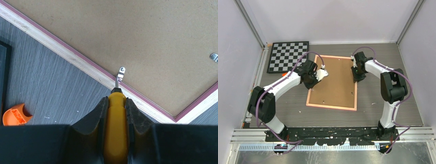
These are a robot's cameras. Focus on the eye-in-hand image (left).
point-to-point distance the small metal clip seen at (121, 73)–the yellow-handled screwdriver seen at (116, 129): 12.5 cm.
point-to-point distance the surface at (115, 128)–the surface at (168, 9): 14.4 cm.
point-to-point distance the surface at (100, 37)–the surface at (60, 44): 5.4 cm.
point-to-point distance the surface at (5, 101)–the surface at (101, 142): 27.3 cm.
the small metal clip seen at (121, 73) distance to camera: 20.8 cm.
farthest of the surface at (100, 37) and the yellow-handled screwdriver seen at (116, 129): The surface at (100, 37).
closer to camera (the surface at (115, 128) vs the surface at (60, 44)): The surface at (115, 128).
